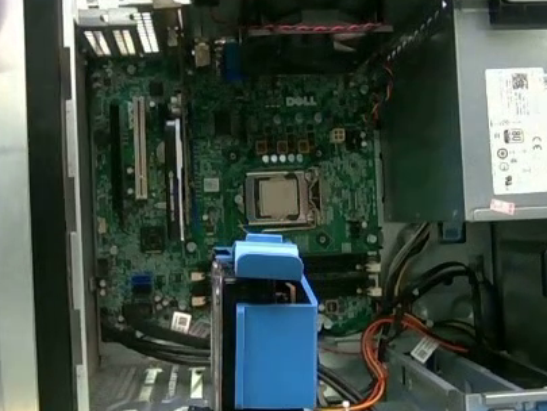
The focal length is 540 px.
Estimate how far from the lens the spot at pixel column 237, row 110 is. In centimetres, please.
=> 46.3 centimetres
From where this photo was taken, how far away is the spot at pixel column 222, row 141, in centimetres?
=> 46.0 centimetres
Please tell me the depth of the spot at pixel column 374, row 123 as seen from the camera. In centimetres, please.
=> 48.4 centimetres
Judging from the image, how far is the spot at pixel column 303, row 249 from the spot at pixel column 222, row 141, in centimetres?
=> 11.6 centimetres
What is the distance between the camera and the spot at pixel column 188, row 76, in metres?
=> 0.458 metres
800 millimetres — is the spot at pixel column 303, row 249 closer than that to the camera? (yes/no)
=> yes
